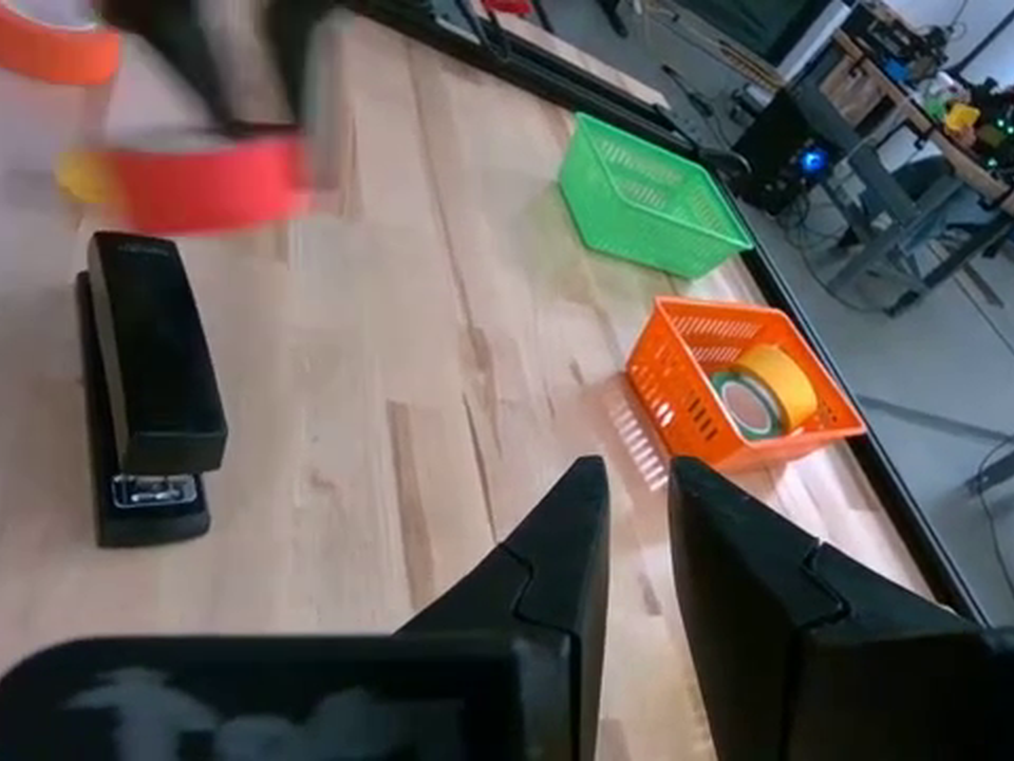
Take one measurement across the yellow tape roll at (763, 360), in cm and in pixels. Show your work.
Actual span ≈ 6.0 cm
Edges: (752, 349), (808, 418)
Span in the image = √((808 − 752)² + (418 − 349)²) = 89 px
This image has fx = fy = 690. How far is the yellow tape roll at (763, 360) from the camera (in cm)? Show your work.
Depth = focal length × actual span / span in the image = 690 × 6.0 / 89 = 46.5 cm
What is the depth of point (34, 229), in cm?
28.2
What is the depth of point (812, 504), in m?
0.490
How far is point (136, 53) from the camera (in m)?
0.385
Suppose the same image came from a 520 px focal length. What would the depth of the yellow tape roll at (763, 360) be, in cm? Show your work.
Depth = focal length × actual span / span in the image = 520 × 6.0 / 89 = 35.1 cm
